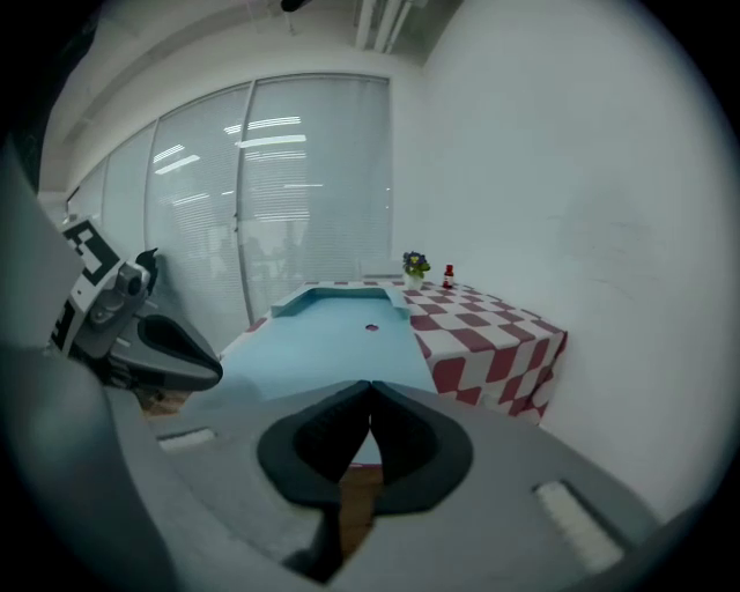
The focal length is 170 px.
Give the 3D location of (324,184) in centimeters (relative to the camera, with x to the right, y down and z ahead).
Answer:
(-32.0, -75.0, 105.0)

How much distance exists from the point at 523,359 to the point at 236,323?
169.3cm

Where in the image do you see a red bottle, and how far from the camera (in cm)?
[448,274], 75.2 cm

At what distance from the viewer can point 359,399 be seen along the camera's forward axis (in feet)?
0.306

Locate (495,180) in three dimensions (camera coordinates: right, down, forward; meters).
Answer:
(0.499, -0.457, 0.539)

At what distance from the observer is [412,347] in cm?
29.5

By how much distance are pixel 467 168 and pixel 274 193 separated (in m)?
1.184

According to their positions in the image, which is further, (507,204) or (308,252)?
(308,252)

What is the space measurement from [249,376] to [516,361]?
0.503 metres

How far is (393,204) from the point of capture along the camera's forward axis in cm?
115.3

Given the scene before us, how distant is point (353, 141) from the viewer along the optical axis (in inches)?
39.05

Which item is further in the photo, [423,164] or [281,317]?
[423,164]

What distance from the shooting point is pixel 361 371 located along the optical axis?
23.2cm

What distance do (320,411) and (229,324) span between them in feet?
5.306

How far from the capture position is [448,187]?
0.852 metres

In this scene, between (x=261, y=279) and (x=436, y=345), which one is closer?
(x=436, y=345)

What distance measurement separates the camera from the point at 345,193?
1089mm

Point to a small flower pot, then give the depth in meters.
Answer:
(415, 265), 0.640 meters

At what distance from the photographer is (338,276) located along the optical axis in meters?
1.228
